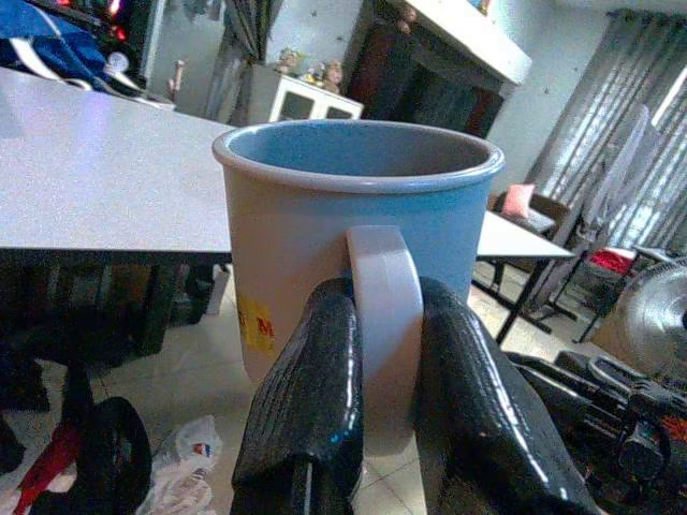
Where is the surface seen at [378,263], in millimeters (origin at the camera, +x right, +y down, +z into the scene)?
(6, 1, 83)

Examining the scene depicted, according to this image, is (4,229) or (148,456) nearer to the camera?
(4,229)

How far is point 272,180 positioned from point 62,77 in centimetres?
105.9

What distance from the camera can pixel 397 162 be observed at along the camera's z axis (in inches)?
6.33

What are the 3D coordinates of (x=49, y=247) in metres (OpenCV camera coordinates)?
(-0.234, -0.008, 0.342)

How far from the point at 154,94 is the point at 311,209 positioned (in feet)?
3.696

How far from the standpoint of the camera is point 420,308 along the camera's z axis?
3.07 inches

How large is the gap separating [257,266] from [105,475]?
80.9 centimetres

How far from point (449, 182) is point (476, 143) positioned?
0.149ft

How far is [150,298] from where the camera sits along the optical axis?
3.669ft

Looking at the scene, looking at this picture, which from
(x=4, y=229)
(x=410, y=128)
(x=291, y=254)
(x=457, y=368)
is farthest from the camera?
(x=4, y=229)

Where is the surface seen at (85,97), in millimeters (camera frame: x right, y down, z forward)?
(-501, -307, 829)

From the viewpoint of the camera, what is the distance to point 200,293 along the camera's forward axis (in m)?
1.366

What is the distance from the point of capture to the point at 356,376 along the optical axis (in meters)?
0.065

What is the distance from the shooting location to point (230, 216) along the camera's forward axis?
0.122m

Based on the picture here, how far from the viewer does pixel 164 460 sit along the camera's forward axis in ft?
2.899

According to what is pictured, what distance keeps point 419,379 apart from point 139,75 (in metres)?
1.330

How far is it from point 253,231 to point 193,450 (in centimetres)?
98.8

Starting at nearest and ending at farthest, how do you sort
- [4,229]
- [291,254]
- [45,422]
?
1. [291,254]
2. [4,229]
3. [45,422]

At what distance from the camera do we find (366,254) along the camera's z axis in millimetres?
84

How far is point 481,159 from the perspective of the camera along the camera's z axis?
131 mm

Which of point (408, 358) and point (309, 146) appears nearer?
point (408, 358)
